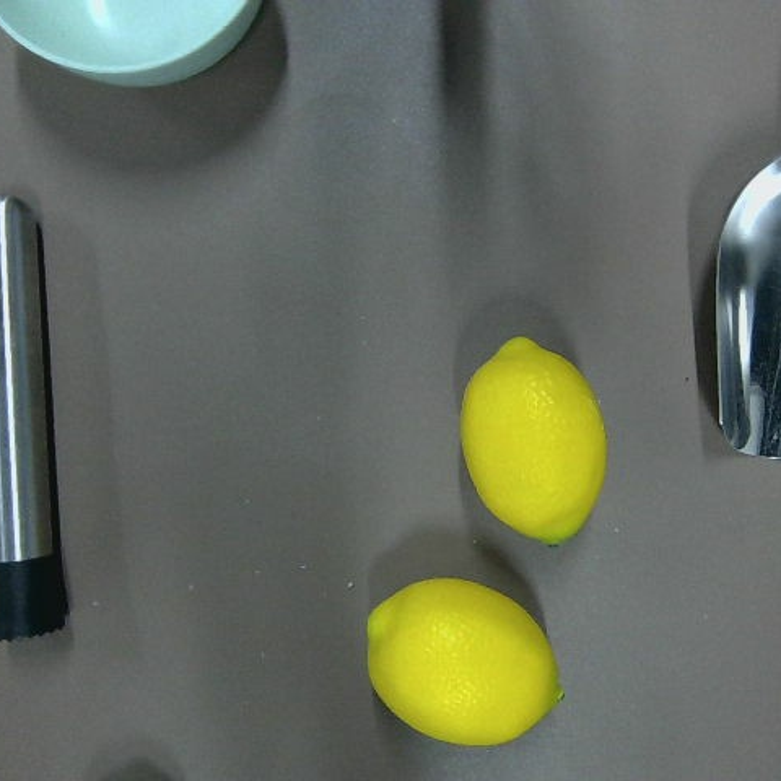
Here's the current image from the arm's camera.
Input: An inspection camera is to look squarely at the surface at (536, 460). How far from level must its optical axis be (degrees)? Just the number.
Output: 79
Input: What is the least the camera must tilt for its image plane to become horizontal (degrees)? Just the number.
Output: 4
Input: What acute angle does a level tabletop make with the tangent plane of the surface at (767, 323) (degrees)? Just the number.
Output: 12
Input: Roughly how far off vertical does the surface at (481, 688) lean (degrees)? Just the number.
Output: 81
